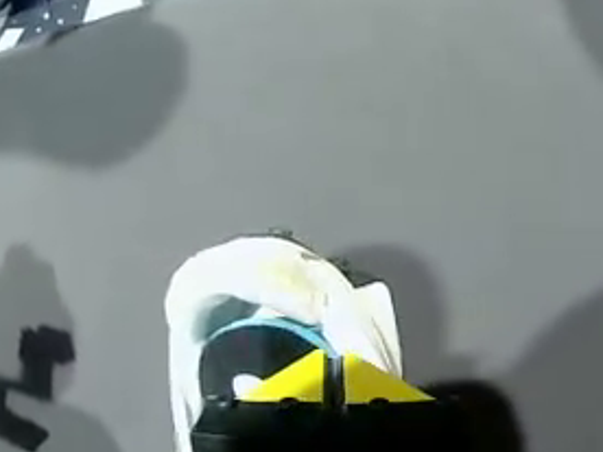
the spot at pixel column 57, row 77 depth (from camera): 33.3cm
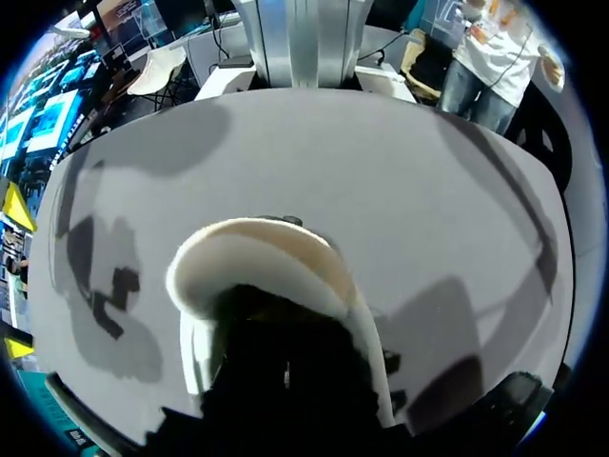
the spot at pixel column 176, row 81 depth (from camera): 119.3cm
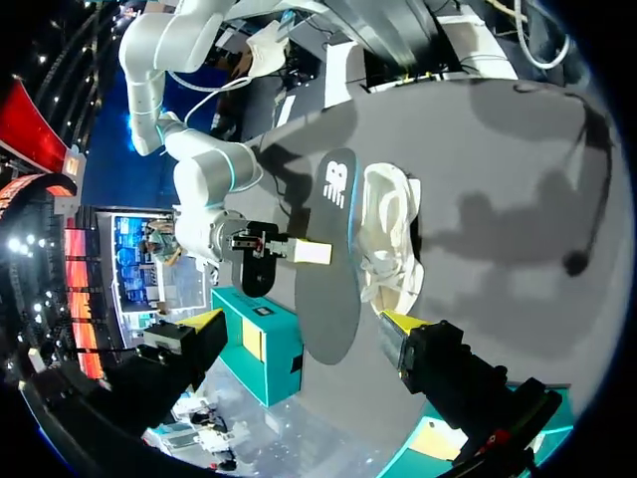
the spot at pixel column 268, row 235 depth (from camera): 27.0cm
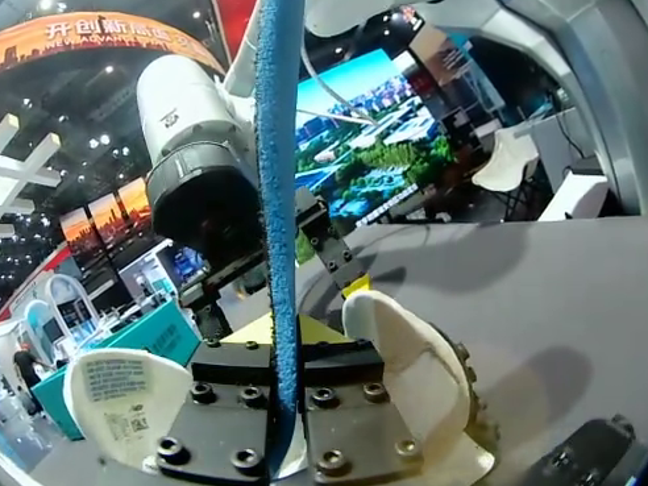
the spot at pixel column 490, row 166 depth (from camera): 165.4cm
